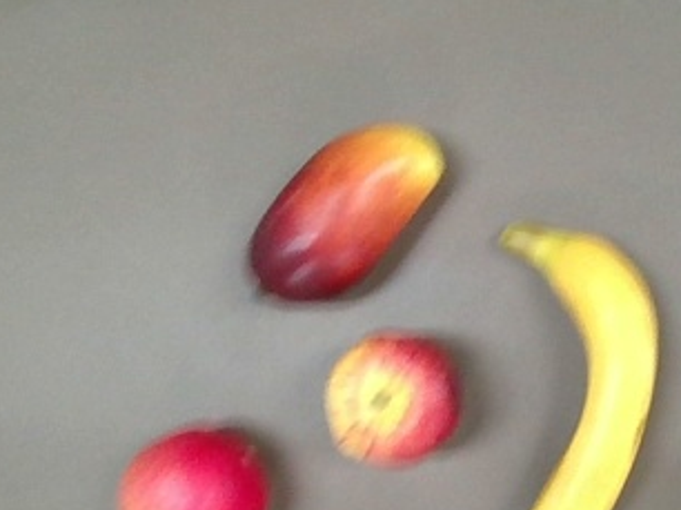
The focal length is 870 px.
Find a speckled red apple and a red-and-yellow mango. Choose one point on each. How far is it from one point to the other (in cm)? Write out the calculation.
Speckled red apple: pixel (390, 399), depth: about 42.9 cm
Red-and-yellow mango: pixel (341, 206), depth: about 44.5 cm
Difference across the image: about 10.2 cm
Depth difference = 44.5 - 42.9 = 1.6 cm
Total distance = sqrt(difference across the image^2 + depth difference^2) = sqrt(10.2^2 + 1.6^2) = 10.3 cm
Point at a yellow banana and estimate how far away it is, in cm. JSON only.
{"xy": [597, 404], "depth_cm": 44.0}
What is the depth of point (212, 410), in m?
0.52
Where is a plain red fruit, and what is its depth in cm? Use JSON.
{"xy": [194, 493], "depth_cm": 45.2}
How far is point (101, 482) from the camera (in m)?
0.53
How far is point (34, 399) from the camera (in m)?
0.54
